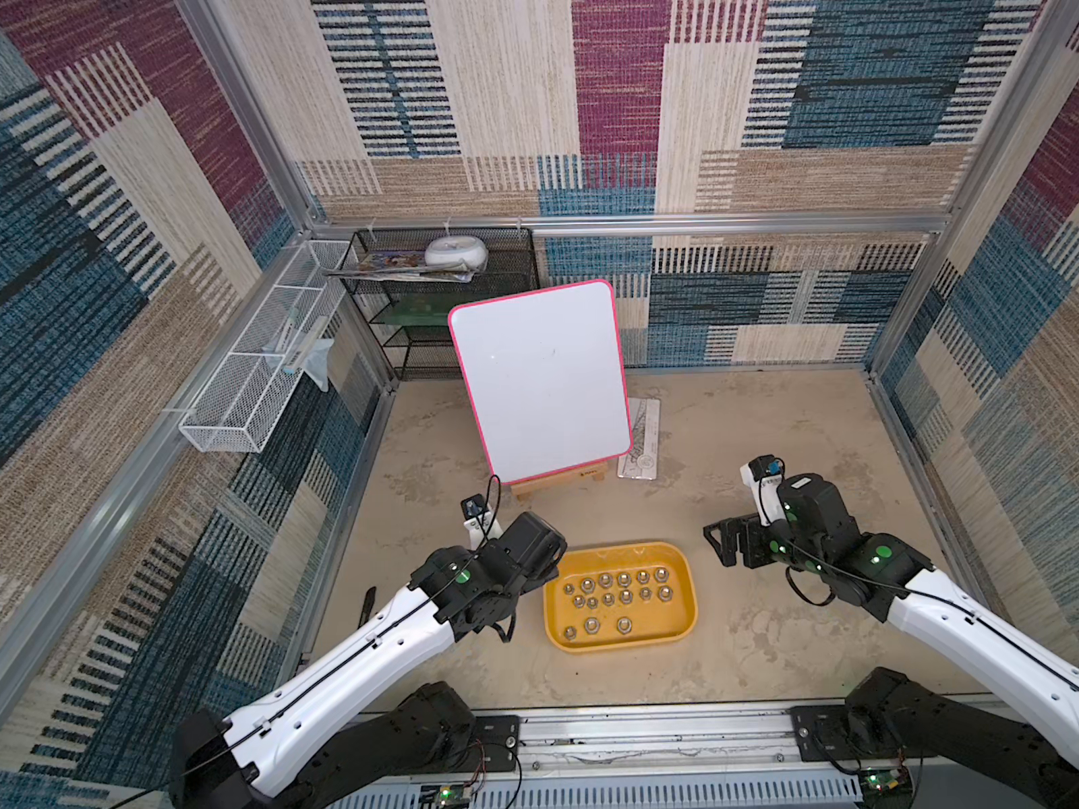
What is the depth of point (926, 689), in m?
0.634
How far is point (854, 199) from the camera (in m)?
0.947
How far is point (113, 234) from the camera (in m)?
0.585
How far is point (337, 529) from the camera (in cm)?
102.8
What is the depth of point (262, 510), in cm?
82.7
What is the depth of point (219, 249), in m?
0.747
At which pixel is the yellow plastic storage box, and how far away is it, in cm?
(625, 595), 87.8 cm
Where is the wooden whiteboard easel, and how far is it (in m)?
(605, 472), 1.016 m
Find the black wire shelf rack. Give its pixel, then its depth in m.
(406, 282), 0.814 m
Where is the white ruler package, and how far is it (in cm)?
(640, 462), 105.5 cm
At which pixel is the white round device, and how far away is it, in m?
(464, 252), 0.901 m
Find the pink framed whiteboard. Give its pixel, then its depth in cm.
(549, 377), 89.3 cm
